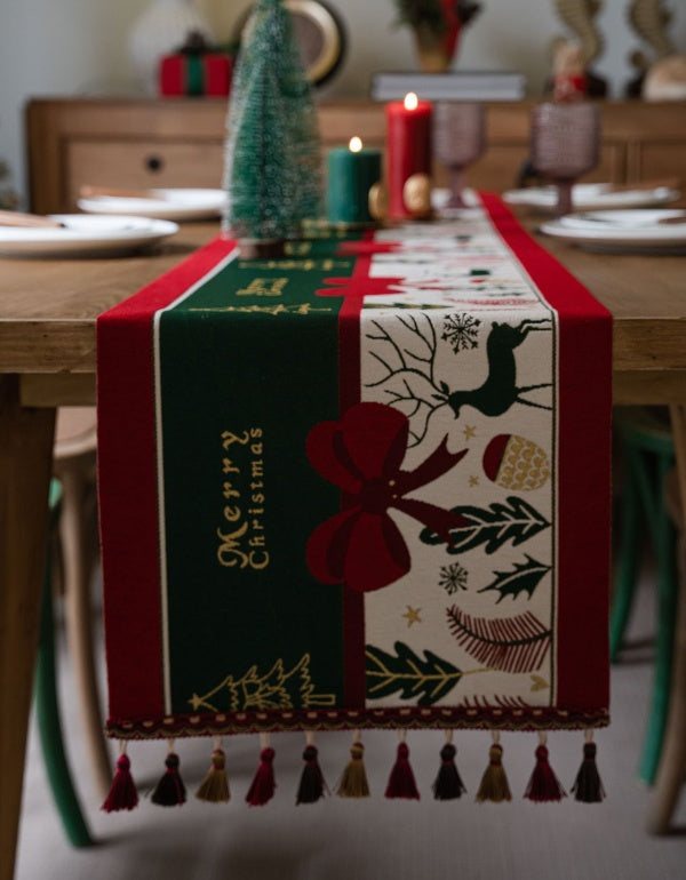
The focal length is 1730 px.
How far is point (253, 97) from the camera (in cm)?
174.4
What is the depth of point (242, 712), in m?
1.467
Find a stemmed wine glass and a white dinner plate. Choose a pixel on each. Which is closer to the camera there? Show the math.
Stemmed wine glass: at (565, 145), depth ≈ 199.1 cm
White dinner plate: at (592, 197), depth ≈ 222.9 cm
Comparison: 199.1 < 222.9
Closer to the camera: stemmed wine glass
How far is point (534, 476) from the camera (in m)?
1.438
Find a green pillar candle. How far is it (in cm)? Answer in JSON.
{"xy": [351, 182], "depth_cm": 201.8}
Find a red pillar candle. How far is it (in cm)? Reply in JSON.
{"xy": [406, 148], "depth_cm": 213.9}
